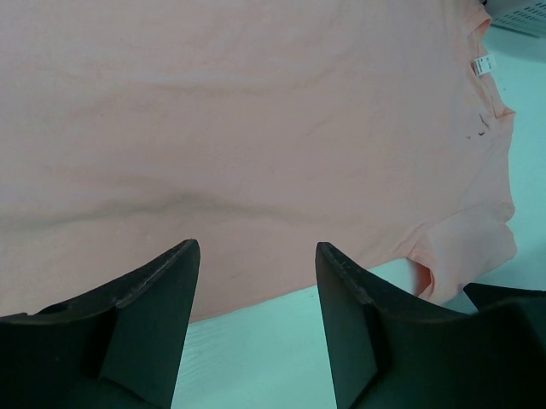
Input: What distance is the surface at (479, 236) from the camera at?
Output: Roughly 444 millimeters from the viewpoint.
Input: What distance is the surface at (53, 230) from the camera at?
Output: Roughly 242 millimeters from the viewpoint.
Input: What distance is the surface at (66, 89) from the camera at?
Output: Roughly 256 millimeters from the viewpoint.
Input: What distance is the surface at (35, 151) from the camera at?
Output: Roughly 243 millimeters from the viewpoint.
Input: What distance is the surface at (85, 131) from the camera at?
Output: Roughly 259 millimeters from the viewpoint.
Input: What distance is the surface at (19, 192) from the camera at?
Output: Roughly 236 millimeters from the viewpoint.
